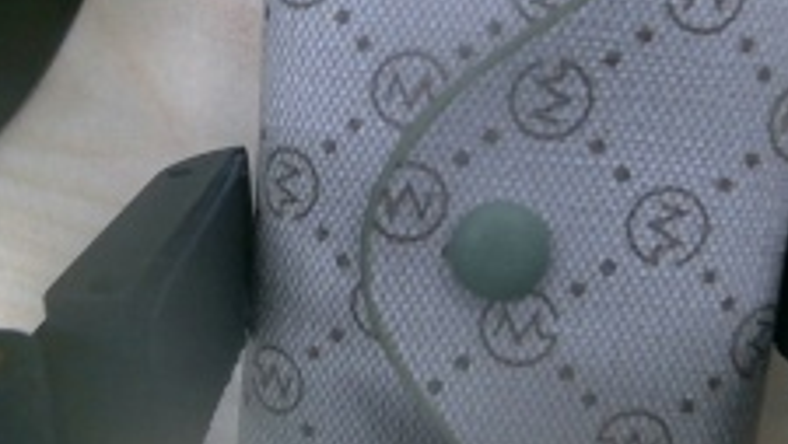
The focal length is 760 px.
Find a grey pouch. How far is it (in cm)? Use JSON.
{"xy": [541, 29], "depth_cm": 7.5}
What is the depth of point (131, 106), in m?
0.109
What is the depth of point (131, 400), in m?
0.063
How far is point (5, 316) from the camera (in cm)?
11.5
